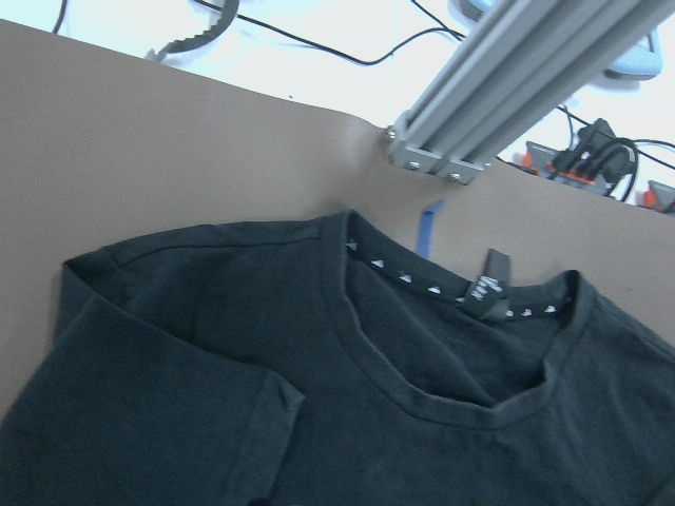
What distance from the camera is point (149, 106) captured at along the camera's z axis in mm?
301

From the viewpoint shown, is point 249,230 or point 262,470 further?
point 249,230

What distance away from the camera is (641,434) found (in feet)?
1.116

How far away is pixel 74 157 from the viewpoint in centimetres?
27.6

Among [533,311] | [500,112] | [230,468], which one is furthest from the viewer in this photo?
[533,311]

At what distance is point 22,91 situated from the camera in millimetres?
278

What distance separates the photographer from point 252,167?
12.23 inches

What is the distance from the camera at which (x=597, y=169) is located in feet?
1.650

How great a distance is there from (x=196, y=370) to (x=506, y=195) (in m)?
0.256

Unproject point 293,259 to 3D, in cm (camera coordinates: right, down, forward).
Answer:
(-2.6, 0.2, 29.2)

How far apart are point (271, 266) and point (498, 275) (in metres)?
0.162

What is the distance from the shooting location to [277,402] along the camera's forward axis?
0.868 feet

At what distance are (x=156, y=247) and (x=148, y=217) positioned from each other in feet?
0.082

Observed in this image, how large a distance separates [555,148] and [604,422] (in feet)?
1.041

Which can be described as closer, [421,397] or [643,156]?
[421,397]

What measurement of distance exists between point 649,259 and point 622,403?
0.129 m

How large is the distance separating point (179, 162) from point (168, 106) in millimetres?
39

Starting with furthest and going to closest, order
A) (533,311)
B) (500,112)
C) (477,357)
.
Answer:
(533,311) → (477,357) → (500,112)

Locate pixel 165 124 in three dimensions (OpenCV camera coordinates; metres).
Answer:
(-0.106, -0.080, 0.300)

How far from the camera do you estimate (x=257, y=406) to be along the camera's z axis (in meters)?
0.260

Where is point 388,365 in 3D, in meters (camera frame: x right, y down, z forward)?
(0.030, 0.065, 0.291)

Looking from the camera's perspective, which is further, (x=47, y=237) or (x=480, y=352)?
(x=480, y=352)

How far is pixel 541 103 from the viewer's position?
273 mm
